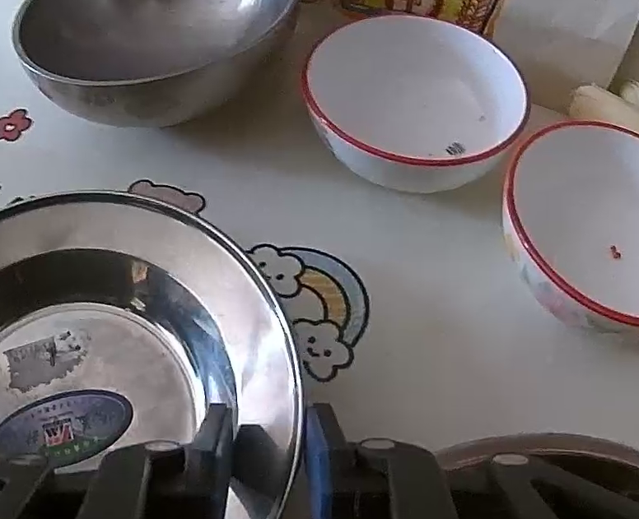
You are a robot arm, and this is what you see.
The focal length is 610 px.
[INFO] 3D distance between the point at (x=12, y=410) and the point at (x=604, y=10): 11 inches
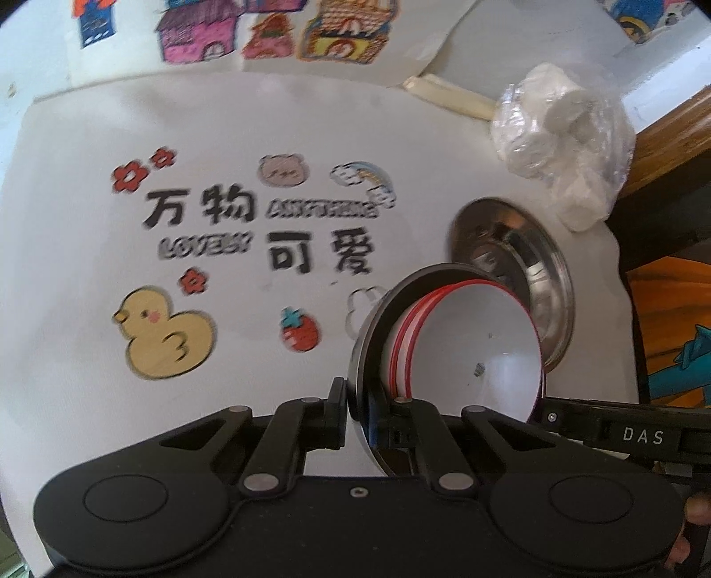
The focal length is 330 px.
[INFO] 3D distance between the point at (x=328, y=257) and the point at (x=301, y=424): 7 inches
